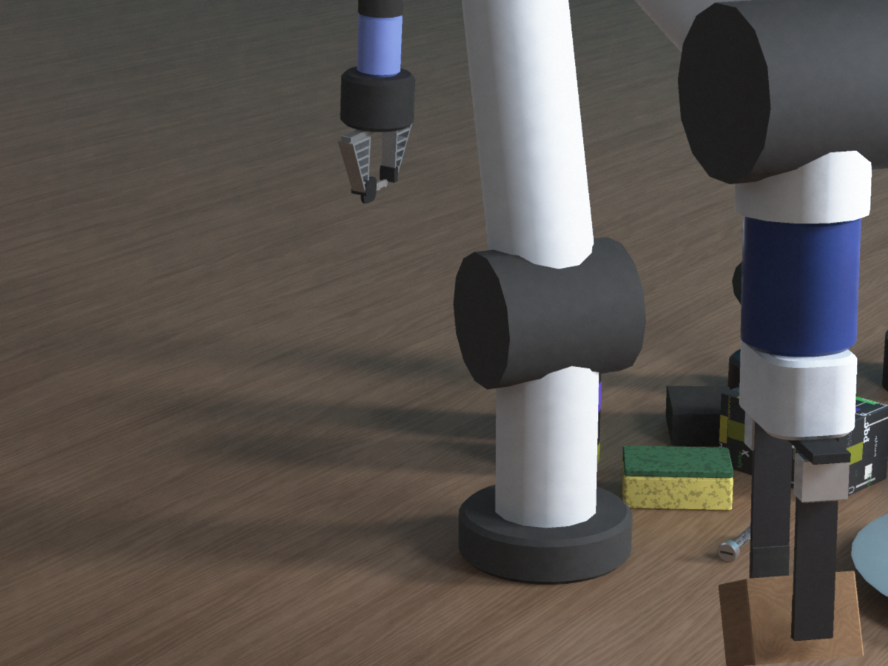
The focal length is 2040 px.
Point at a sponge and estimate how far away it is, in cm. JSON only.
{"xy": [677, 478], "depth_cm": 161.0}
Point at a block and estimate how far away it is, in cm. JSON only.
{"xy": [769, 622], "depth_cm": 118.9}
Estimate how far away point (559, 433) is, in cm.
147.4
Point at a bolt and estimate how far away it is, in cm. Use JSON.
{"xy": [733, 546], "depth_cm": 151.5}
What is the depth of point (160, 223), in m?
2.519
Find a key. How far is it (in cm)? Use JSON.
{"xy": [373, 189], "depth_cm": 204.4}
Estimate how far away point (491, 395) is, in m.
1.888
